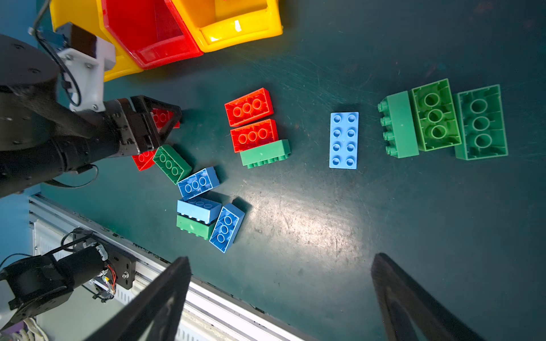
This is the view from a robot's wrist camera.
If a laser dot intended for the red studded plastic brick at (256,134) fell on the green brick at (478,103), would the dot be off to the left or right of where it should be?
Right.

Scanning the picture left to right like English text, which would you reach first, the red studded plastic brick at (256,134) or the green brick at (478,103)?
The red studded plastic brick.

